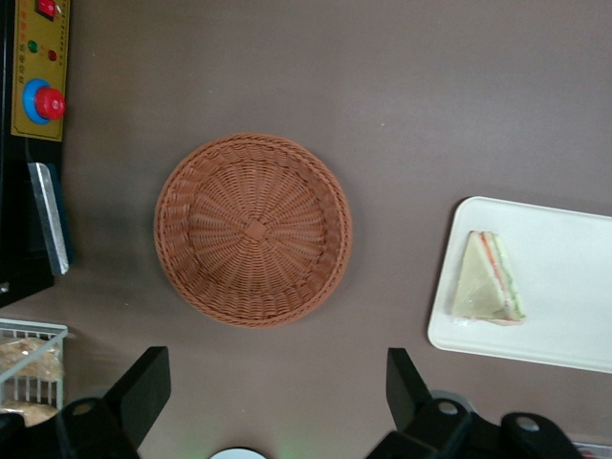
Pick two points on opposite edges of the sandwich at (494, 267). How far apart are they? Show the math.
True size ~ 13.5 cm
Opposite edges: (487, 320), (498, 238)
Size in pixels = sqrt((498 - 487)**2 + (320 - 238)**2) = 83 px
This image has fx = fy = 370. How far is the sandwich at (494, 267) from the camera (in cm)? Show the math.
Distance = focal length * true size / size in pixels = 370 * 13.5 / 83 = 60.2 cm
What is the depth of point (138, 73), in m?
0.558
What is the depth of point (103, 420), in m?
0.099
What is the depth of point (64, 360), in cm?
65.3
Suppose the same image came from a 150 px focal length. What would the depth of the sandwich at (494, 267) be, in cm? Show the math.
Distance = focal length * true size / size in pixels = 150 * 13.5 / 83 = 24.4 cm
